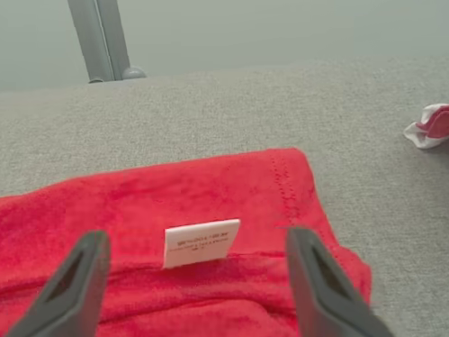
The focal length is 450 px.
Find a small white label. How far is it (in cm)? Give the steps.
Pixel: (202, 243)
Endpoints: (164, 249), (235, 237)
Apparent size = sqrt((235 - 164)**2 + (249 - 237)**2) = 72 px
Physical size ~ 3.0 cm
Distance = focal length * physical size / apparent size = 450 * 3.0 / 72 = 18.8 cm
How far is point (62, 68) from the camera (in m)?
0.733
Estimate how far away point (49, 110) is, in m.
0.371
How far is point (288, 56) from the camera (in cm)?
71.7
